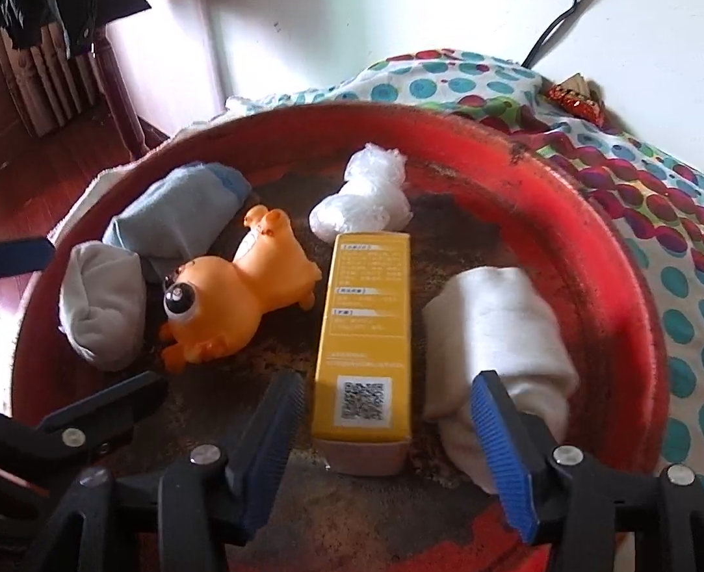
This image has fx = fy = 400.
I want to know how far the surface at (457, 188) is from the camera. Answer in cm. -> 25.5 centimeters
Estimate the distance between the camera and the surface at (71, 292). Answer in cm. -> 15.3 centimeters
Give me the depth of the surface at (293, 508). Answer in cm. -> 14.3 centimeters
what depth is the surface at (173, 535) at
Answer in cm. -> 5.4 centimeters
